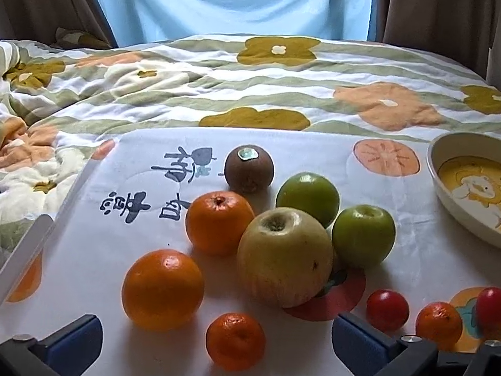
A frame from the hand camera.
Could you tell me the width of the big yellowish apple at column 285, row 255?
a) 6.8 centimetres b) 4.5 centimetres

a)

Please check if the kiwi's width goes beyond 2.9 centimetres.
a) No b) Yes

b)

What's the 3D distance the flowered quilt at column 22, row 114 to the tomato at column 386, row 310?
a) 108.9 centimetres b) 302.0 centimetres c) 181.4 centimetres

a)

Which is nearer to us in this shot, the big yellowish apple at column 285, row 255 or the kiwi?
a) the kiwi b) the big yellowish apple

b)

